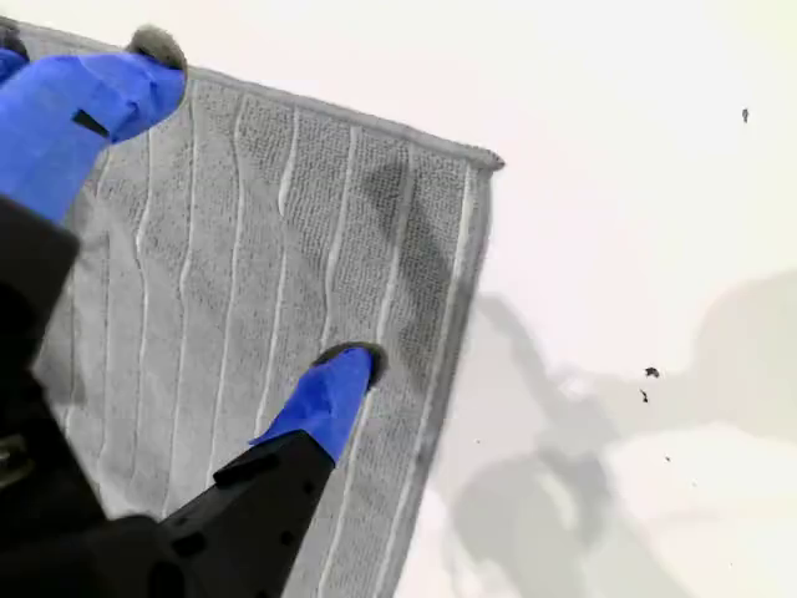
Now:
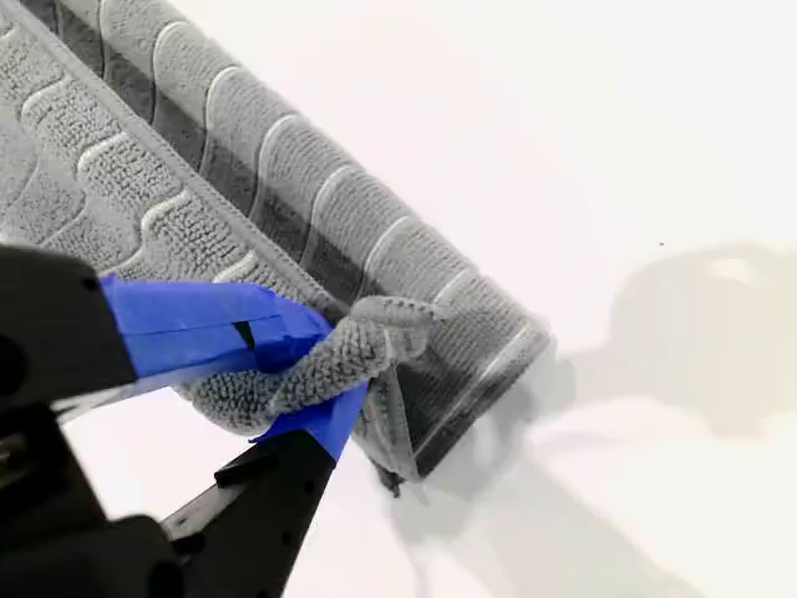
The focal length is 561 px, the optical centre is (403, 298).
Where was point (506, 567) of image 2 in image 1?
out of view
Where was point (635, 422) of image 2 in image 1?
out of view
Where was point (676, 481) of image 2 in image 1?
out of view
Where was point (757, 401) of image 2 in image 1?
out of view
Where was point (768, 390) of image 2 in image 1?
out of view
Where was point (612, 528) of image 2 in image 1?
out of view
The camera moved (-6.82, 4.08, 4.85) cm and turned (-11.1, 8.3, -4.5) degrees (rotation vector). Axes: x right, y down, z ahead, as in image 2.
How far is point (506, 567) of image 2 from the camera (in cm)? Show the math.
Same point in image 1: out of view, so can't triangulate
Depth ≈ 20.2 cm
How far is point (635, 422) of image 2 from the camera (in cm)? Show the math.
Same point in image 1: out of view, so can't triangulate
Depth ≈ 18.2 cm
